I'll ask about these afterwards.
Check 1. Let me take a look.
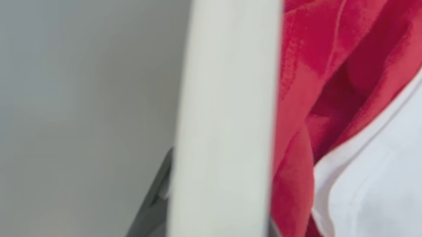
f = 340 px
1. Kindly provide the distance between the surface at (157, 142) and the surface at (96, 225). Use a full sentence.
Measured in 3D, the distance from the surface at (157, 142) to the surface at (96, 225) is 5.8 centimetres.
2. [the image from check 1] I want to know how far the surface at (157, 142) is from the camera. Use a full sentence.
Relative to the camera, the surface at (157, 142) sits at a depth of 18.7 centimetres.
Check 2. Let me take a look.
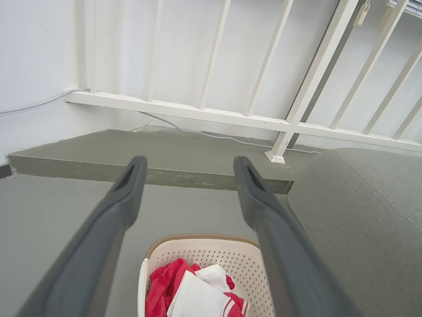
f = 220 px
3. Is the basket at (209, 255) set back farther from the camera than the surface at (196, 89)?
no
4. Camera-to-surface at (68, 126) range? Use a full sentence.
Seen from the camera, the surface at (68, 126) lies at a depth of 71.6 centimetres.
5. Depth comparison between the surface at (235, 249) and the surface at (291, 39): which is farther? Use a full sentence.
For the surface at (235, 249) versus the surface at (291, 39), the deeper object is the surface at (291, 39).
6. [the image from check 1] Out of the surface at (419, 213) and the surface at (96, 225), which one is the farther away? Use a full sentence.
Between the surface at (419, 213) and the surface at (96, 225), the object deeper in the scene is the surface at (96, 225).
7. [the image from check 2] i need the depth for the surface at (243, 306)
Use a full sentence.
The camera sees the surface at (243, 306) at a depth of 48.3 centimetres.
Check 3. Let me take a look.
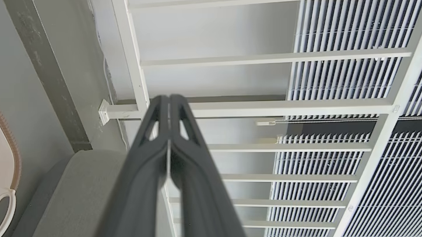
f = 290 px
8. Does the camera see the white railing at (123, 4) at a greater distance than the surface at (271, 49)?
no
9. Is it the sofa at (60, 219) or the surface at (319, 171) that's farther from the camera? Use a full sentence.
Ranking the sofa at (60, 219) and the surface at (319, 171) by depth, the farther comes out as the surface at (319, 171).
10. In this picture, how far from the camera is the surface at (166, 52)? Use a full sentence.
The surface at (166, 52) appears at a camera distance of 111.0 centimetres.
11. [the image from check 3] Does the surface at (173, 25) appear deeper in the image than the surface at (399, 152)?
no
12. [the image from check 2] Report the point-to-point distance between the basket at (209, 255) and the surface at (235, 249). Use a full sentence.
The segment joining the basket at (209, 255) and the surface at (235, 249) has a length of 6.2 centimetres.
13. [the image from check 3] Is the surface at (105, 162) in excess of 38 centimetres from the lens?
yes
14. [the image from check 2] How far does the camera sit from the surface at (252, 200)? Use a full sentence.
Measured from the camera, the surface at (252, 200) is 8.1 centimetres away.
